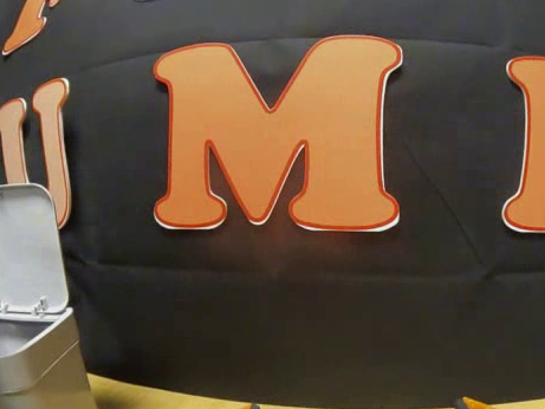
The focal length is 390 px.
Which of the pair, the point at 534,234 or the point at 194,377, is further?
the point at 194,377

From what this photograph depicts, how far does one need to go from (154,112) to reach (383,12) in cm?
38.0

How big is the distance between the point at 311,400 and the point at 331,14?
2.330ft

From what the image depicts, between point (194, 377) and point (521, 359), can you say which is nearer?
point (521, 359)

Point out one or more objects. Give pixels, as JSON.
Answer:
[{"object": "bin", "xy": [19, 395]}]

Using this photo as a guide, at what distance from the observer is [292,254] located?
529 millimetres

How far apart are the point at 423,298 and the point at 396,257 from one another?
8.5cm

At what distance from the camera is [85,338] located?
0.659 meters

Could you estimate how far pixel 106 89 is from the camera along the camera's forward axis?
578 millimetres

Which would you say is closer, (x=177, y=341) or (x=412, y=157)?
(x=412, y=157)

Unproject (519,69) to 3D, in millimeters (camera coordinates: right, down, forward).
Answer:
(341, -239, 430)

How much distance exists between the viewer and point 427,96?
46.4cm

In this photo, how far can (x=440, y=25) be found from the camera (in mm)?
456

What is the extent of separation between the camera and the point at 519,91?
43.4 centimetres

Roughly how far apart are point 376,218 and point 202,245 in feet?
0.848

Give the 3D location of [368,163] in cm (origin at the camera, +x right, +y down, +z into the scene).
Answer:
(12.5, -6.3, 48.6)

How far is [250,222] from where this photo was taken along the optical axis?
1.756ft

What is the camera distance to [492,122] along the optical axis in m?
0.447
